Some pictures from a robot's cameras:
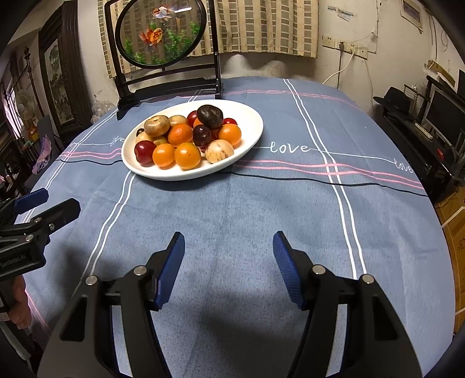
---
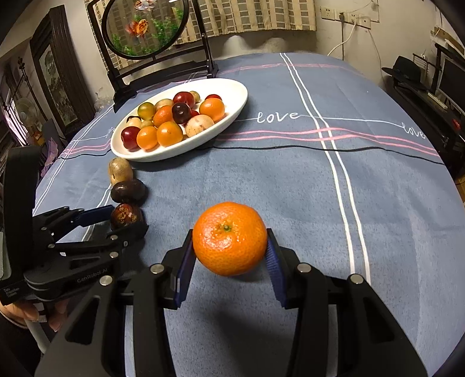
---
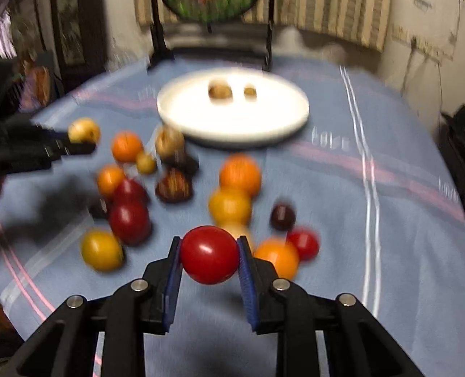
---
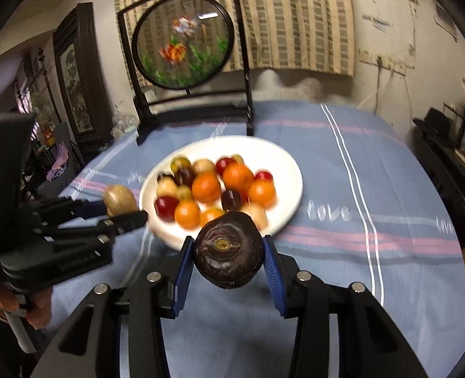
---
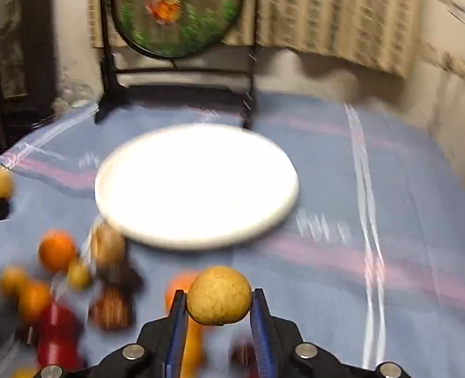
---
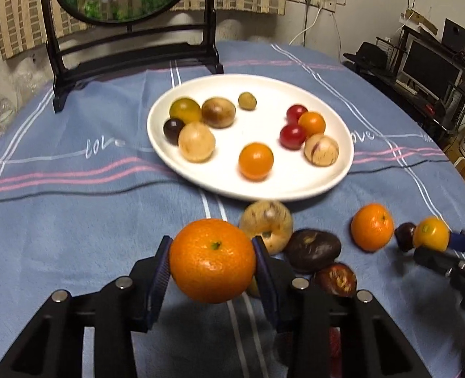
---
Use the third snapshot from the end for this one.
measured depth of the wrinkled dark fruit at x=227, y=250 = 104 millimeters
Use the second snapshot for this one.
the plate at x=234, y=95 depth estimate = 296 millimeters
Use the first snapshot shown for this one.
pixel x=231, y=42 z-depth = 813 millimeters
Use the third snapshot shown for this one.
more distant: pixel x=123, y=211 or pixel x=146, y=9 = pixel x=146, y=9
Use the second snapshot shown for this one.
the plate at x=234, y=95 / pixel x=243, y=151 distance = 143 millimeters
